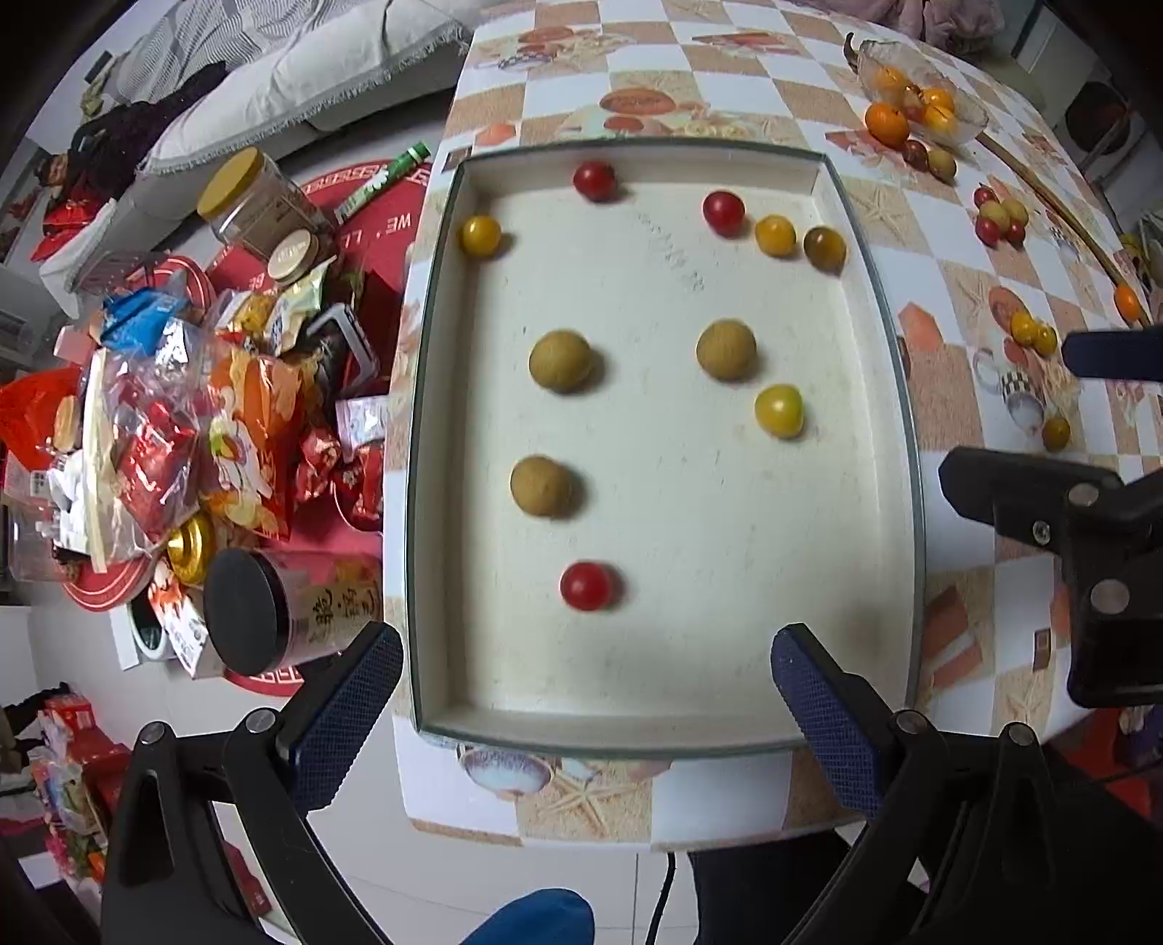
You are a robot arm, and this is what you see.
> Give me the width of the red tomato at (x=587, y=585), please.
2.1 centimeters
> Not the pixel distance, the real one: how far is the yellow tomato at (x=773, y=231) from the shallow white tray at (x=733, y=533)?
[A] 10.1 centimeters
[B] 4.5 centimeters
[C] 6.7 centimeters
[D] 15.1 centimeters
D
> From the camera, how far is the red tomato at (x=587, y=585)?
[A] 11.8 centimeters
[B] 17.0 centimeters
B
